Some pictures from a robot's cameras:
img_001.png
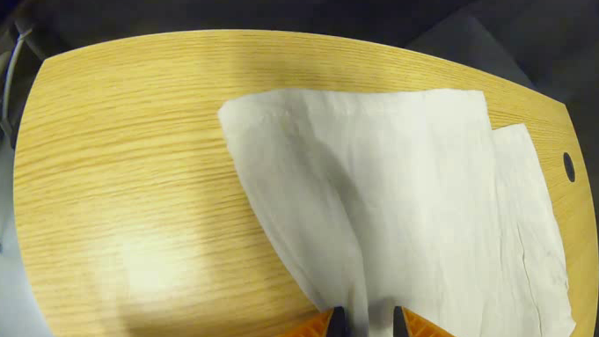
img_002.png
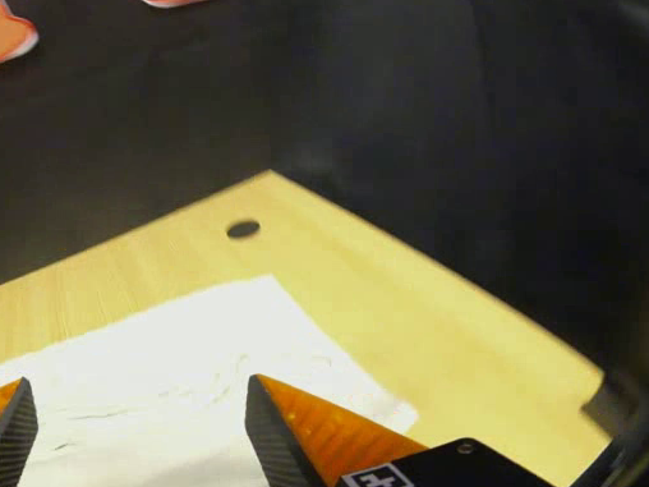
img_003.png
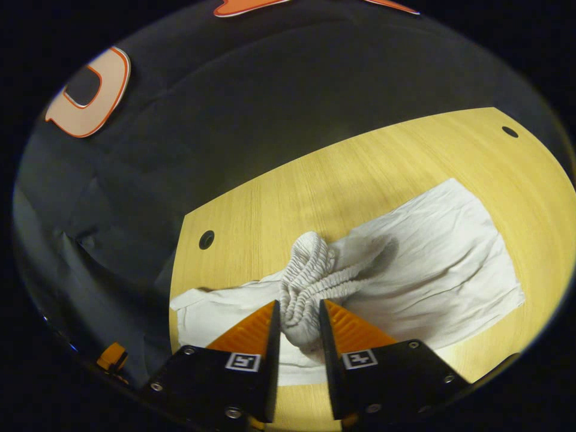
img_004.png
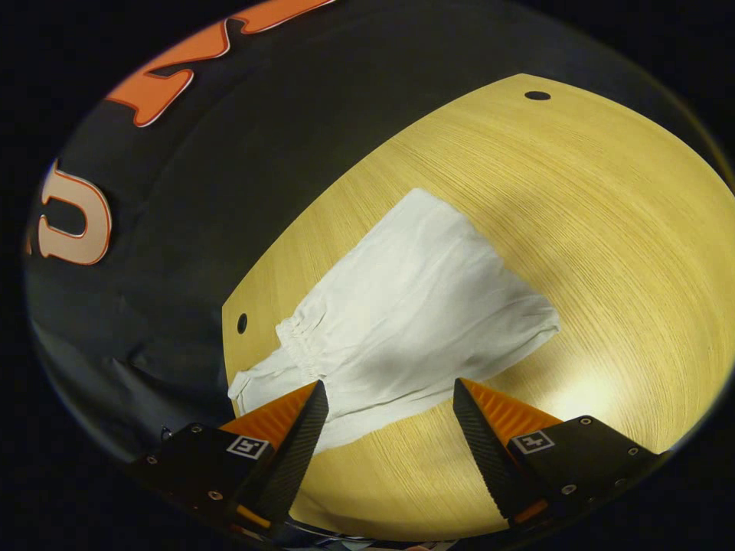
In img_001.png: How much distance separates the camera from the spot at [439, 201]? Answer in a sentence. It's 6.5 inches away.
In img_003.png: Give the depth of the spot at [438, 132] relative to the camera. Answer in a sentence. The spot at [438, 132] sits about 11.3 inches away.
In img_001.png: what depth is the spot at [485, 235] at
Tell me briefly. Depth: 6.8 inches.
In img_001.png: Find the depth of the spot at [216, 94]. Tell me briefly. Maybe 5.5 inches.
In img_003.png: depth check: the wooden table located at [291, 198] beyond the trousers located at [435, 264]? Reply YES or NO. YES
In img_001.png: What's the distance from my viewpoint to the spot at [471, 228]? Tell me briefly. Approximately 6.6 inches.
